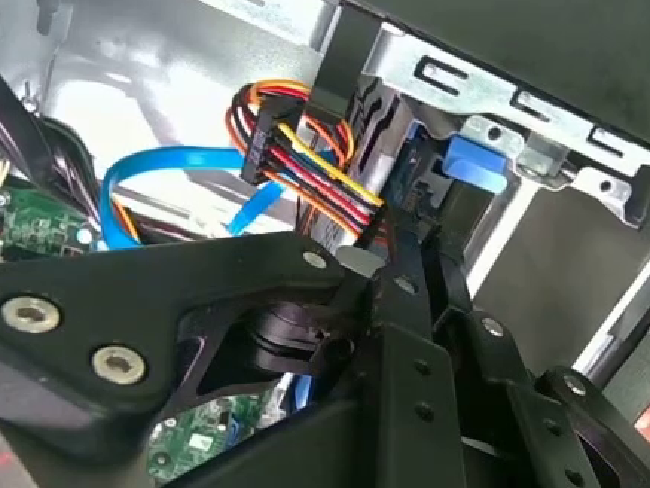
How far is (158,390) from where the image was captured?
0.070m

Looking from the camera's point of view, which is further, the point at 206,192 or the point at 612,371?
the point at 206,192

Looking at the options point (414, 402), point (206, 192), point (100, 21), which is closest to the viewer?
point (414, 402)

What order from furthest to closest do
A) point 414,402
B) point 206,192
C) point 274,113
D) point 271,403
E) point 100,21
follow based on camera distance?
1. point 271,403
2. point 206,192
3. point 100,21
4. point 274,113
5. point 414,402

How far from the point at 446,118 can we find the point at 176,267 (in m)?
0.091

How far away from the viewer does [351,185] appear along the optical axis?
0.512ft

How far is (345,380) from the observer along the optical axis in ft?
0.313

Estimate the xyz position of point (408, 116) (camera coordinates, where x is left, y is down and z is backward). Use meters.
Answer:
(-0.023, -0.035, -0.166)

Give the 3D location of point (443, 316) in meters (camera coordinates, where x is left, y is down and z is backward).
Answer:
(-0.027, 0.016, -0.129)

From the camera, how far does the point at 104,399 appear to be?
0.066 m

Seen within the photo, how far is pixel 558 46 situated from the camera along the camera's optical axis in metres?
0.129

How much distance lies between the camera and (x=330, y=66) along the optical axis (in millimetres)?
134

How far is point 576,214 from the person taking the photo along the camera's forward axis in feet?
0.761

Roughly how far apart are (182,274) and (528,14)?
92 mm

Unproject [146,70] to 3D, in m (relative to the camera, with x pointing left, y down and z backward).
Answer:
(0.086, -0.084, -0.300)

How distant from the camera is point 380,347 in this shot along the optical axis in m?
0.091

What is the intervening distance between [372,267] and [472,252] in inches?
2.17

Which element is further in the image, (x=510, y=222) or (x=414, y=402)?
(x=510, y=222)

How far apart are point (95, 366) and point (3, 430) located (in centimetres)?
1.2

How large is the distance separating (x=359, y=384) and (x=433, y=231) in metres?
0.078

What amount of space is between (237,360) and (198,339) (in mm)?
14

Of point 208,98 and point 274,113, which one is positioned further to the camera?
point 208,98

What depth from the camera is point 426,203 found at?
0.166m
